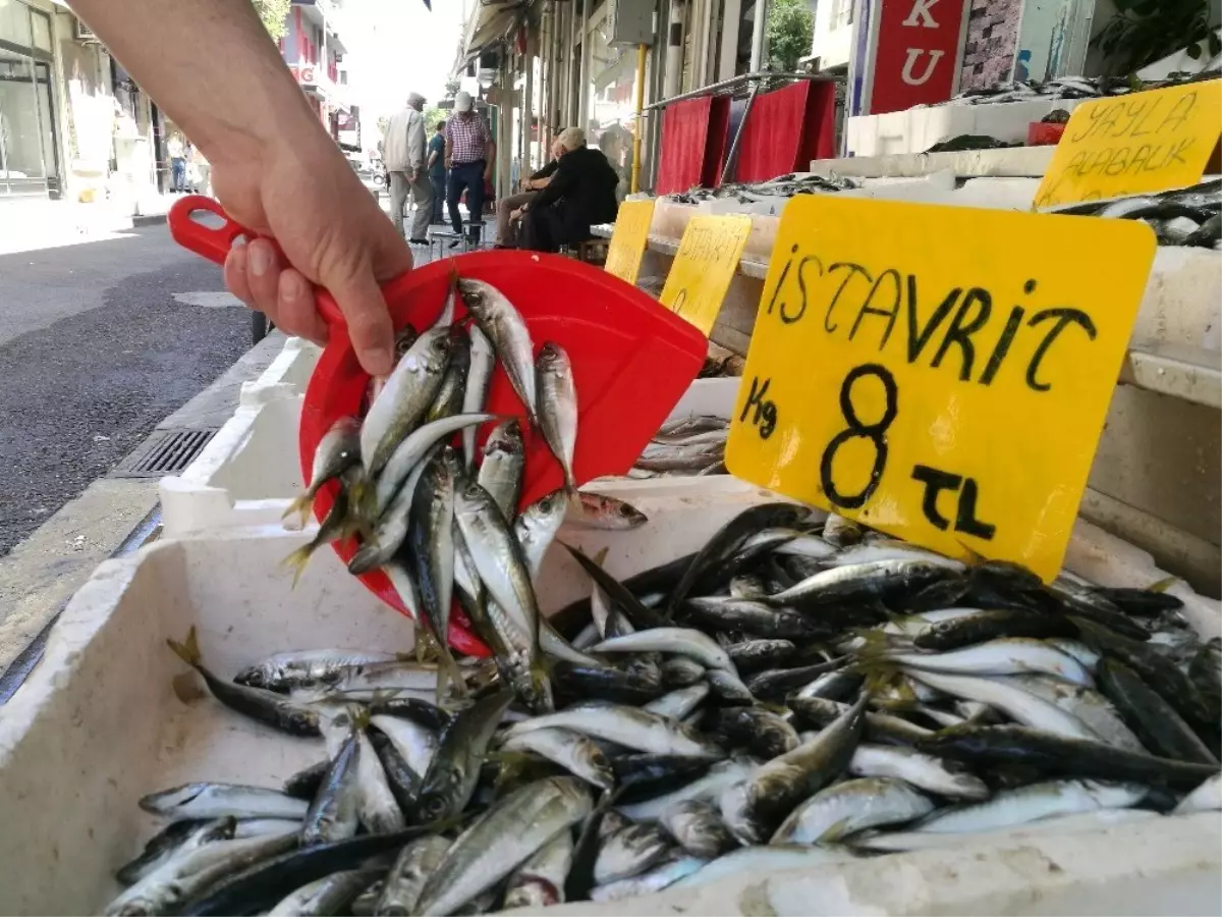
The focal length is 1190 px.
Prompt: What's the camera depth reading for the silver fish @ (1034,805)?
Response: Approx. 542 millimeters.

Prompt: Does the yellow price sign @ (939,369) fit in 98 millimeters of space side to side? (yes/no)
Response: No.

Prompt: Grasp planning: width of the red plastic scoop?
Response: Approx. 261 millimeters.

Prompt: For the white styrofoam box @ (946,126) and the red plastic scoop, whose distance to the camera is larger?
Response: The white styrofoam box.

